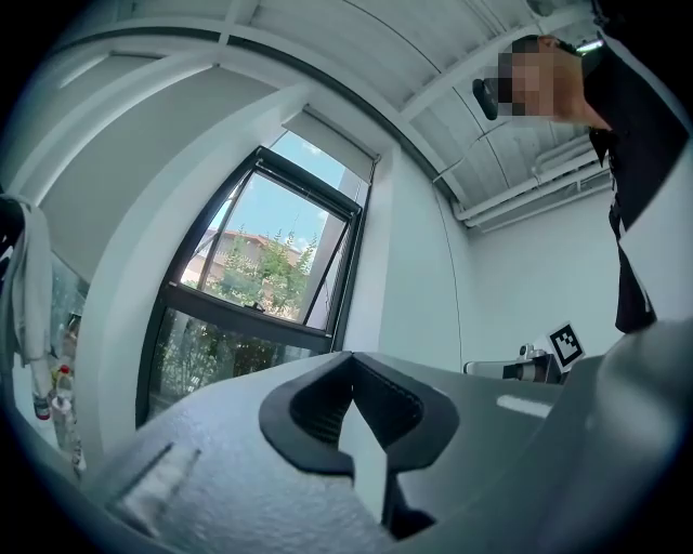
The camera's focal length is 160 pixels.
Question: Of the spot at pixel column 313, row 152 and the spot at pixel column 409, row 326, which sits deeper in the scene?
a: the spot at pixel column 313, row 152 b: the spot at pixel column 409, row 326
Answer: a

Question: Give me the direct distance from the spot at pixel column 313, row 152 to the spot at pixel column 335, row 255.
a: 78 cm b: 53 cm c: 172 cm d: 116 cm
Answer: a

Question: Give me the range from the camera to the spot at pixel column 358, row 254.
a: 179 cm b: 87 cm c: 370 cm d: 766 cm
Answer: b

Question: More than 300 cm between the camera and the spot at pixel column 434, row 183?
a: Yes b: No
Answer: b

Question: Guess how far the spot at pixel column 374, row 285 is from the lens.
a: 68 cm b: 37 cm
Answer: a

